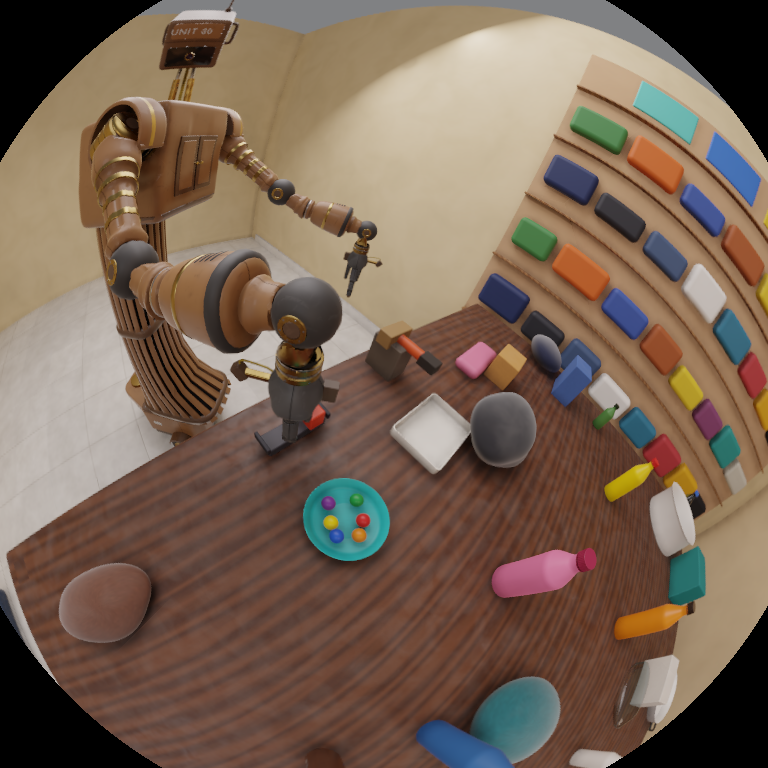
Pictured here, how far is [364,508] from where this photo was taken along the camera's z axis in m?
0.449

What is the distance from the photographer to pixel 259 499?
1.320ft

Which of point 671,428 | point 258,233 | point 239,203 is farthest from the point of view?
point 258,233

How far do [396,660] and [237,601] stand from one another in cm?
27.4

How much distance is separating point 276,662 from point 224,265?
538 millimetres

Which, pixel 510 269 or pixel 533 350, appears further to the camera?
pixel 510 269

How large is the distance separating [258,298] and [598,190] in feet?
5.072

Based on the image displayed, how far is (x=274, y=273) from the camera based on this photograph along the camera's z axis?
2505 mm

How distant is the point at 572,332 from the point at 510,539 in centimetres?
119.0

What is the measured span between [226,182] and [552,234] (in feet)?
11.152

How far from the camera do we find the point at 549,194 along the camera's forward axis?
938 millimetres

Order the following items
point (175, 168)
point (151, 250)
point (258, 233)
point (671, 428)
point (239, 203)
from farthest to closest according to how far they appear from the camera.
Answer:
point (258, 233)
point (239, 203)
point (671, 428)
point (175, 168)
point (151, 250)

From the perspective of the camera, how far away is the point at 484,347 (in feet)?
3.036

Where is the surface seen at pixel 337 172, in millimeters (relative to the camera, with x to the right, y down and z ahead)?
(-399, -1815, 1769)

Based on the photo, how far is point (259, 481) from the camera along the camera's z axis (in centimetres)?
42.4

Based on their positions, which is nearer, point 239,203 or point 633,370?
point 633,370

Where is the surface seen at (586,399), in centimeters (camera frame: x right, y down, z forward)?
(102.1, 7.8, 107.8)

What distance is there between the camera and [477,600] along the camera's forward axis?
1.234ft

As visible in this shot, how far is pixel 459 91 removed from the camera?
0.899 meters

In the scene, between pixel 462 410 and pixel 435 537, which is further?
pixel 462 410

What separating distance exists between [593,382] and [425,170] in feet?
5.502

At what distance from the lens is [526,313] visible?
132.3cm

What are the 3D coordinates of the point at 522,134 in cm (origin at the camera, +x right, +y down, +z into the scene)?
(77.4, -139.5, 87.8)
